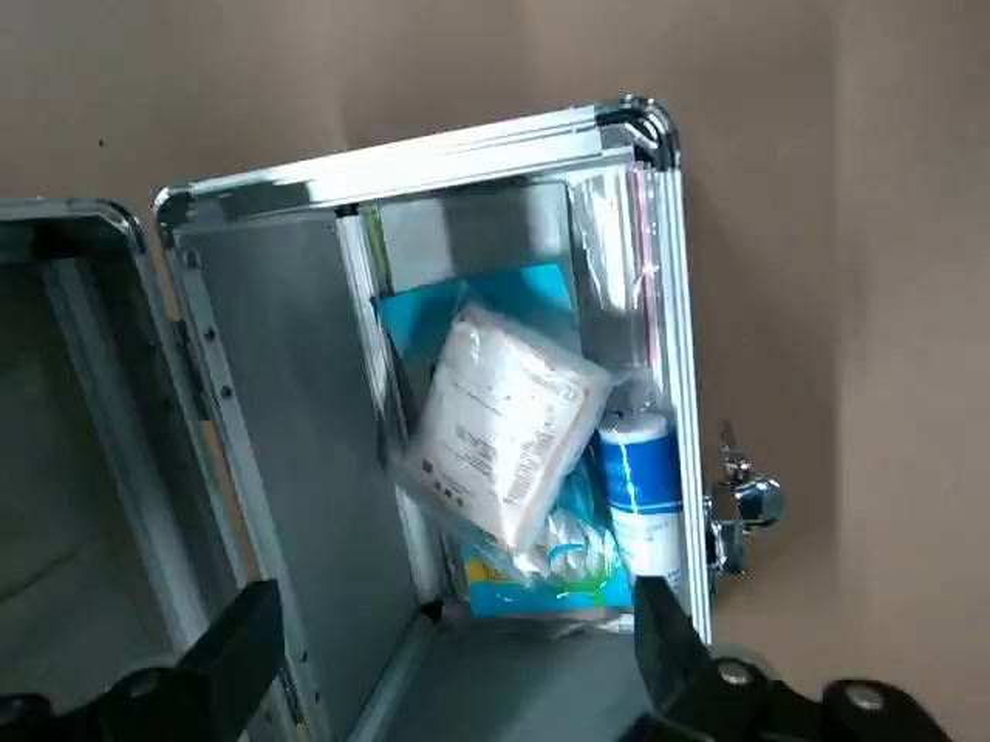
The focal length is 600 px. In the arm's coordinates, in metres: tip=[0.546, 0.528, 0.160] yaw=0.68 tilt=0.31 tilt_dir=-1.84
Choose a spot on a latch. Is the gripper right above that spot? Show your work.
Latch: pixel (744, 503)
Where the gripper would land: (542, 427)
Error right in the picture ≈ 0.075 m
Error up in the picture ≈ 0.002 m
Picture right, in the arm's axes = (cos(yaw), sin(yaw)) = (cos(0.68), sin(0.68)) = (0.778, 0.629)
Picture up, in the arm's axes = (-sin(yaw), cos(yaw)) = (-0.629, 0.778)
Move = error right × picture right + error up × picture up = 0.075 × (0.778, 0.629) + 0.002 × (-0.629, 0.778) = (0.057, 0.049) m
Goal = tip + move = (0.546, 0.528) + (0.057, 0.049) = (0.603, 0.577) m
Distance to move = √(0.057² + 0.049²) = 0.075 m
Lined up (within 0.02 m)? 0.075 ≥ 0.02, so no
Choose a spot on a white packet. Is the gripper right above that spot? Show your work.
White packet: pixel (514, 405)
Where the gripper would land: (542, 427)
Error right in the picture ≈ -0.013 m
Error up in the picture ≈ 0.008 m
Picture right, in the arm's axes = (cos(yaw), sin(yaw)) = (cos(0.68), sin(0.68)) = (0.778, 0.629)
Picture up, in the arm's axes = (-sin(yaw), cos(yaw)) = (-0.629, 0.778)
Move = error right × picture right + error up × picture up = -0.013 × (0.778, 0.629) + 0.008 × (-0.629, 0.778) = (-0.015, -0.002) m
Goal = tip + move = (0.546, 0.528) + (-0.015, -0.002) = (0.531, 0.526) m
Distance to move = √((-0.015)² + (-0.002)²) = 0.015 m
Lined up (within 0.02 m)? 0.015 < 0.02, so yes
